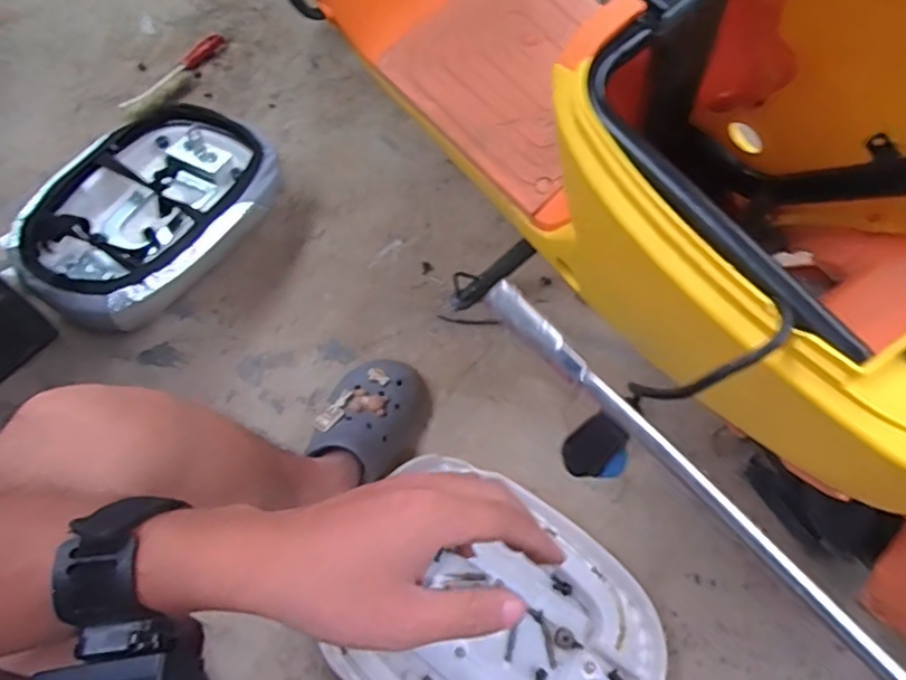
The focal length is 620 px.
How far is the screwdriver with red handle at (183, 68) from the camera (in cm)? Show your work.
Edges: (122, 110), (224, 36)
Actual span ≈ 22.1 cm
Span in pixels = sqrt((224 - 122)^2 + (110 - 36)^2) = 126 px
Distance from the camera = focal length * actual span / span in pixels = 620 * 22.1 / 126 = 108.7 cm
